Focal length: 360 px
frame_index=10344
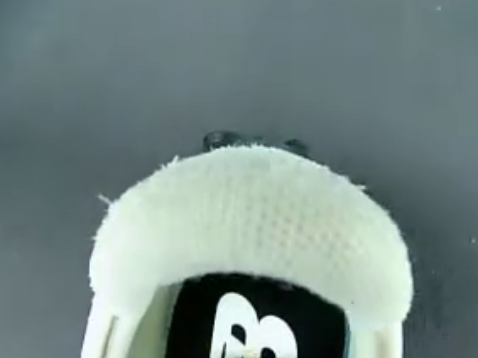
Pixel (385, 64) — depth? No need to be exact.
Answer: About 16cm
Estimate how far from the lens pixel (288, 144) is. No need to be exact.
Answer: About 15cm
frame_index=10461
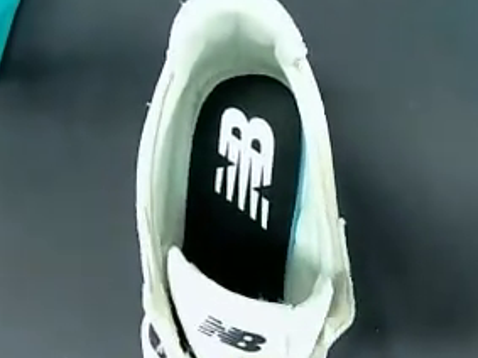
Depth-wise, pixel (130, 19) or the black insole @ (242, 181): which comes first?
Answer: The black insole @ (242, 181)
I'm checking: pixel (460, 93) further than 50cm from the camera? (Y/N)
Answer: N
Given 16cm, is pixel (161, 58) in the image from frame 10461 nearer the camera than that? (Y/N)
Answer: N
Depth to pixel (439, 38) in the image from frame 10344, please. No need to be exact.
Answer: About 16cm
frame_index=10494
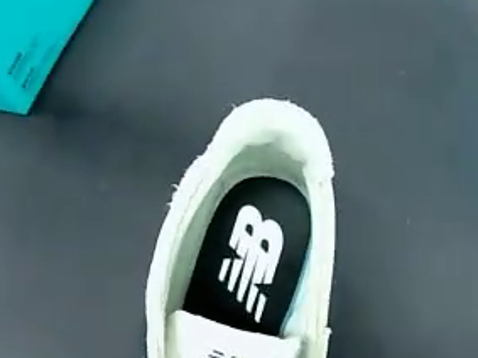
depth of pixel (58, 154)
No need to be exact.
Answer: About 25cm
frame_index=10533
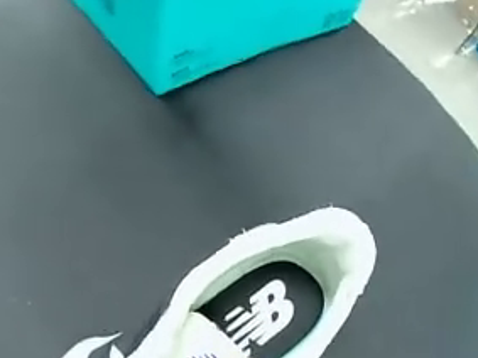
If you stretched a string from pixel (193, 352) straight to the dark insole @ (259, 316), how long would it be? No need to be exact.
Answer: About 8cm
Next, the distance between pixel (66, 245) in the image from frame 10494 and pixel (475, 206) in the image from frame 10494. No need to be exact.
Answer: About 32cm
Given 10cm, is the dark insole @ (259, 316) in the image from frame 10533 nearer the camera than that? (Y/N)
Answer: N
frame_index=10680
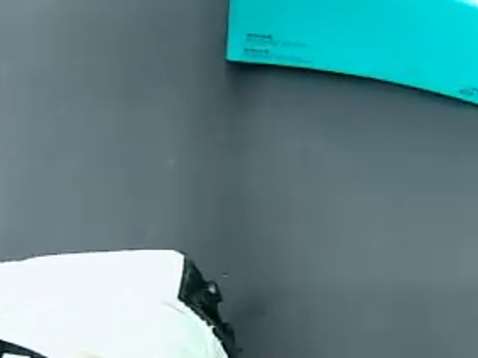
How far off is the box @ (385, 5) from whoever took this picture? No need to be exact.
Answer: About 20cm
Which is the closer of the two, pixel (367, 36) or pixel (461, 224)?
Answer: Pixel (367, 36)
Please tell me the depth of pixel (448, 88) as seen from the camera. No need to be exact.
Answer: About 30cm
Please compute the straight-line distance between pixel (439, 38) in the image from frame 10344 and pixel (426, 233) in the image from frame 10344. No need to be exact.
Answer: About 11cm
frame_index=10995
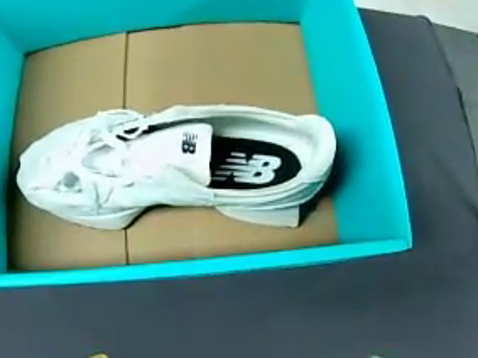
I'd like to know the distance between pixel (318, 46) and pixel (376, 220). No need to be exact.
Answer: About 20cm
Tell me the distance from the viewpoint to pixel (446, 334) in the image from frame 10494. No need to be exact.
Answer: About 22cm
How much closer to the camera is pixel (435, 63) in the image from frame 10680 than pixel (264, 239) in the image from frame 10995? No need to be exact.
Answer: 8cm
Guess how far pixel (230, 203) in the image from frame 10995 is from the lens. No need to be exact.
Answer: About 27cm
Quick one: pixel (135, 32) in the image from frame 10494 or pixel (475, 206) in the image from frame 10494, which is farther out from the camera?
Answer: Pixel (135, 32) in the image from frame 10494
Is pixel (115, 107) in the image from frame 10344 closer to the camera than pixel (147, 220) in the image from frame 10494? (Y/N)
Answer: Y
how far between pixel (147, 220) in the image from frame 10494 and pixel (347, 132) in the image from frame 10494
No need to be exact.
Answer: About 16cm
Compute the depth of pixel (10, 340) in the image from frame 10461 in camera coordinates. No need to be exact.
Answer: About 22cm
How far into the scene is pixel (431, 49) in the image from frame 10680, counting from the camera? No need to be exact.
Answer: About 24cm
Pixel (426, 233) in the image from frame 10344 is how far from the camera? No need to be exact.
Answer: About 15cm
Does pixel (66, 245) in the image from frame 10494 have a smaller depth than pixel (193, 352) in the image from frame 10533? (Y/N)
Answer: N
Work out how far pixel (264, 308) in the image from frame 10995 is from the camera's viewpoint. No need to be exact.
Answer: About 33cm
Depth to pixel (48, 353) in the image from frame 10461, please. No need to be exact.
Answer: About 21cm
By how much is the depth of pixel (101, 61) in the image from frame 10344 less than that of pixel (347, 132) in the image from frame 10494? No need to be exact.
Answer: 10cm
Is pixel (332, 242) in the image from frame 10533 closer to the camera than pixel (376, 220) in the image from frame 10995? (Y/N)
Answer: Y
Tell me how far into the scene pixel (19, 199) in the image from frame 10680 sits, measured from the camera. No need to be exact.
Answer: About 27cm
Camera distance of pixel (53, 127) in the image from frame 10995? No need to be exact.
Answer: About 36cm
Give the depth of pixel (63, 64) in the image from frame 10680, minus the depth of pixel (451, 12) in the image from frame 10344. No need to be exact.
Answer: 13cm
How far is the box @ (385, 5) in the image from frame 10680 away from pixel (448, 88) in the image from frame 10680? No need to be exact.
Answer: About 15cm
